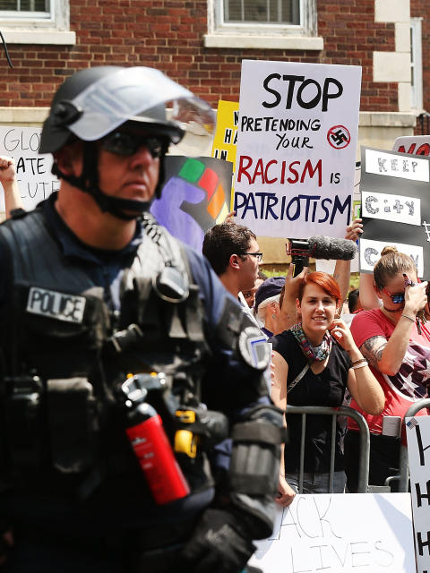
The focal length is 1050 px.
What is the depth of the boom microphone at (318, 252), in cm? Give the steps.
Edge pixels: (291, 263), (356, 246)
Real span parallel to the image plane ≈ 37.8 cm
Span in pixels = √((356 − 291)² + (263 − 246)²) = 67 px
Distance = focal length × real span ÷ span in pixels = 1050 × 37.8 ÷ 67 = 592.4 cm
